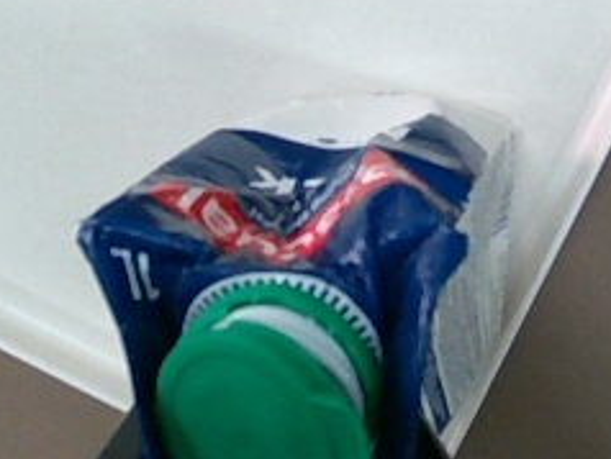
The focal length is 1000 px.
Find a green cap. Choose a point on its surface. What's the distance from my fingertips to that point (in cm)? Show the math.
Where the fingertips would meet: at (287, 455), depth ~ 16.4 cm
Green cap: at (270, 383), depth ~ 11.2 cm
Forward = object depth - fingertip depth = 11.2 - 16.4 = -5.2 cm
Right of the fingertips ~ 0.2 cm
Down from the fingertips ~ -2.7 cm
Total distance = sqrt(forward**2 + right**2 + down**2) = sqrt((-5.2)**2 + 0.2**2 + (-2.7)**2) = 5.9 cm
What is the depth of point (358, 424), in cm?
11.3
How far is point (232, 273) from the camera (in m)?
0.12
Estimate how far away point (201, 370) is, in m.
0.12
